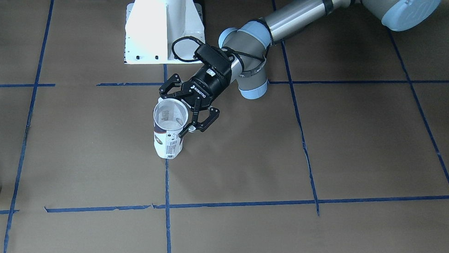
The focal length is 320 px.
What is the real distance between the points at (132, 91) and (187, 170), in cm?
31.0
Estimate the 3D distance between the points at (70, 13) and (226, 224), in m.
0.90
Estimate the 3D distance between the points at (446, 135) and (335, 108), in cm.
34.2
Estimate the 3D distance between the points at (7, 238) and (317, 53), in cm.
108.2
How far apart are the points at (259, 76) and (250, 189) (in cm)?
29.8
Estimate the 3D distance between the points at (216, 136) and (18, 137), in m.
0.56
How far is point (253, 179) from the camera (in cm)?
88.0
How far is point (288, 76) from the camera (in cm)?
102.7
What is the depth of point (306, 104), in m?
0.99
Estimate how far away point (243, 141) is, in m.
0.92
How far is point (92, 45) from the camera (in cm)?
105.0
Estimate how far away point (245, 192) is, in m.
0.86
